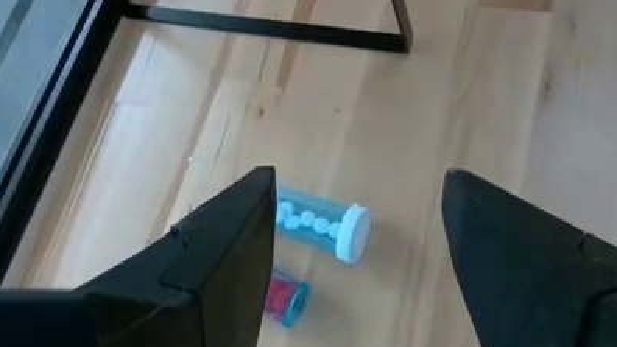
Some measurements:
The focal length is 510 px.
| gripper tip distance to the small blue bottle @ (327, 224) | 126 mm |
